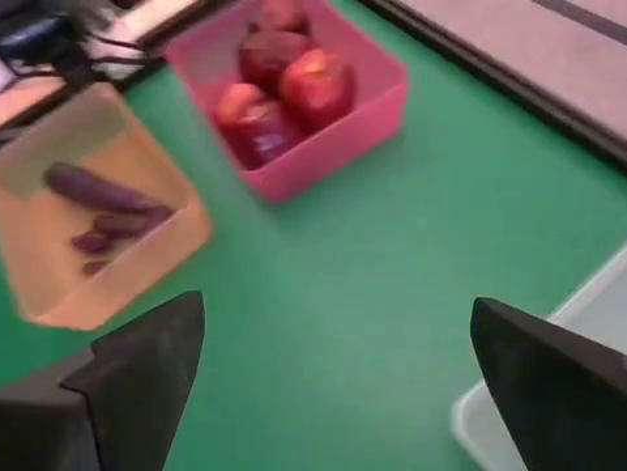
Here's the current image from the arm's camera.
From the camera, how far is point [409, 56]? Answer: Looks like 502 millimeters.
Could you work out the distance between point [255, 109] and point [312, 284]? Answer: 172 millimeters
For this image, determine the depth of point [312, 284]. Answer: About 389 millimeters from the camera.
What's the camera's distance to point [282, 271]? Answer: 402 millimeters, roughly.
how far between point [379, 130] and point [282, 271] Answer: I'd say 173 millimeters.
